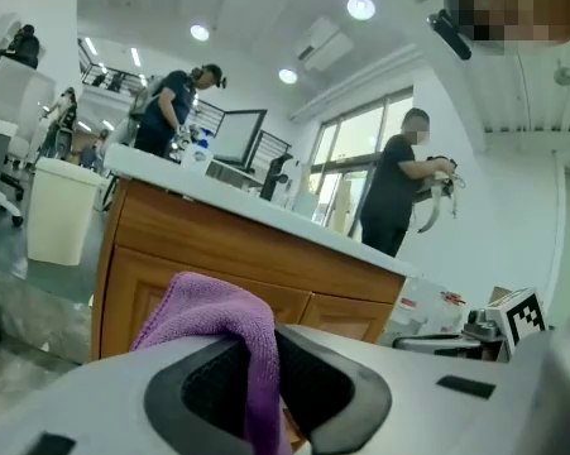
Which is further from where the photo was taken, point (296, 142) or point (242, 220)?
point (296, 142)

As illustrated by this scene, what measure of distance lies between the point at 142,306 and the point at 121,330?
47 mm

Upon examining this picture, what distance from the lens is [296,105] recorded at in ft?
20.51

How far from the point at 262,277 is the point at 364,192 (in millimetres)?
4177

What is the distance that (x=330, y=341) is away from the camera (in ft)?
0.28

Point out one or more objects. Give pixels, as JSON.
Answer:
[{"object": "cloth", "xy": [212, 303]}]

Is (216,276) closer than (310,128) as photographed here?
Yes

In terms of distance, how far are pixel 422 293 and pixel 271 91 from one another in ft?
22.88

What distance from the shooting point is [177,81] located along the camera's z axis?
1200mm

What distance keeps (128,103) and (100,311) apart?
6.96m

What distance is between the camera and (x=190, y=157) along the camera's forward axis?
451mm

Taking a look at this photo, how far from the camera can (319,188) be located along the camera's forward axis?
5.25 m

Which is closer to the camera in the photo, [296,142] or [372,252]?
[372,252]

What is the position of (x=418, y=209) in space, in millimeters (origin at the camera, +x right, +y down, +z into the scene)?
(2033, -277, 2662)

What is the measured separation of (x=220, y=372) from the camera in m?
0.06

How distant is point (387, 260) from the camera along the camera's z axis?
0.35 meters

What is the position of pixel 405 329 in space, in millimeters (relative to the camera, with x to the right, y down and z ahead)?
(1199, 977, 1627)

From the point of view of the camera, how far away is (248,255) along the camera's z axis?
0.23m
